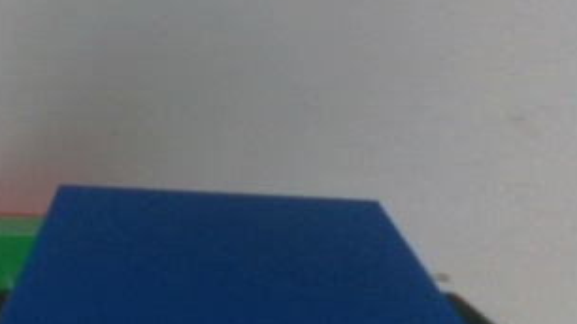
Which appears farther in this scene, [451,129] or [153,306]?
[451,129]

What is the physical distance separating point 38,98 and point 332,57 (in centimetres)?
10.0

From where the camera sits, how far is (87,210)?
14.5 centimetres

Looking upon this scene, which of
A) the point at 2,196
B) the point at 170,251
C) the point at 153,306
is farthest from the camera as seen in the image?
the point at 2,196

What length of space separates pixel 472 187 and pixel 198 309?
0.199 m

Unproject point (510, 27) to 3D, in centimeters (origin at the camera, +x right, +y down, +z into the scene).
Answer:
(7.2, -4.4, 29.2)

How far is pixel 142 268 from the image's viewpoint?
0.120 metres

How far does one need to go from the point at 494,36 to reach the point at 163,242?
19.0 centimetres

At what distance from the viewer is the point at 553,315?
11.70 inches

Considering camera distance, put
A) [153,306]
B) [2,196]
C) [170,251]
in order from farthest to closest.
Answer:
[2,196]
[170,251]
[153,306]

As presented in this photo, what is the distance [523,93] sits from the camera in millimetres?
295

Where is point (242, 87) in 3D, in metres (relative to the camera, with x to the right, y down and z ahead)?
(-0.015, -0.025, 0.289)

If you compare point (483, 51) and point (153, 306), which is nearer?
point (153, 306)

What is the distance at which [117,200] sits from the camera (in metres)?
0.155

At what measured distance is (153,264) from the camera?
0.122m

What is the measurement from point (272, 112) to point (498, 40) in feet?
0.253

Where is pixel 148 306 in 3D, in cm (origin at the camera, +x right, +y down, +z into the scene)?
(-1.8, 1.8, 10.8)

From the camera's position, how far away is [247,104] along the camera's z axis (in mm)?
290

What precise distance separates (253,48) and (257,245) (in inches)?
6.28

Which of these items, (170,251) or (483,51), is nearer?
(170,251)

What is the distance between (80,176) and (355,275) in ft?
0.568

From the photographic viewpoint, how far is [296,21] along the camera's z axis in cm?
28.9

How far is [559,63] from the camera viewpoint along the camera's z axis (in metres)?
0.295
